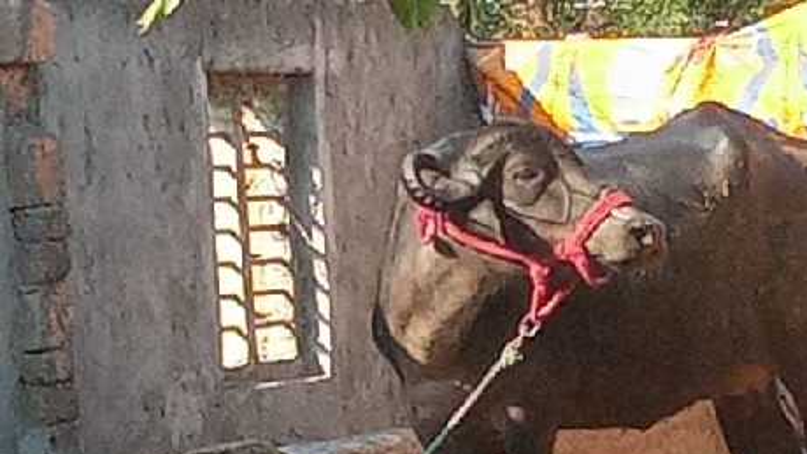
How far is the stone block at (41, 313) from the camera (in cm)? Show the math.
Edges: (43, 286), (43, 351)
True size ≈ 25.3 cm
Size in the image = 351 - 286 = 65 px
Focal length ≈ 2730 px
Depth = focal length × true size / size in the image = 2730 × 25.3 / 65 = 1062.6 cm
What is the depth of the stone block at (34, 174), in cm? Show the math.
Edges: (29, 133), (29, 207)
True size ≈ 28.6 cm
Size in the image = 207 - 133 = 74 px
Depth = focal length × true size / size in the image = 2730 × 28.6 / 74 = 1055.1 cm
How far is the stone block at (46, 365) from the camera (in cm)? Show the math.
Edges: (18, 367), (73, 367)
True size ≈ 21.2 cm
Size in the image = 73 - 18 = 55 px
Depth = focal length × true size / size in the image = 2730 × 21.2 / 55 = 1052.3 cm
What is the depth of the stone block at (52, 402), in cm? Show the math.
Edges: (22, 406), (77, 406)
True size ≈ 21.8 cm
Size in the image = 77 - 22 = 55 px
Depth = focal length × true size / size in the image = 2730 × 21.8 / 55 = 1082.1 cm
